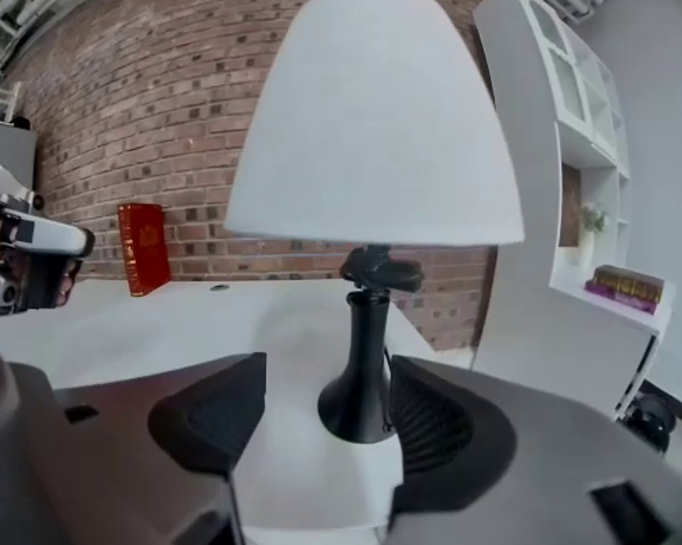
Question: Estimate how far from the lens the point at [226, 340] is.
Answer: 34.2 centimetres from the camera.

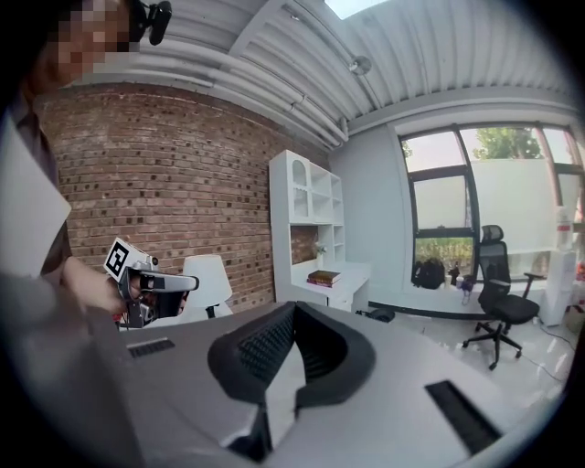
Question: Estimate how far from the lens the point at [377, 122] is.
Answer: 149.9 centimetres from the camera.

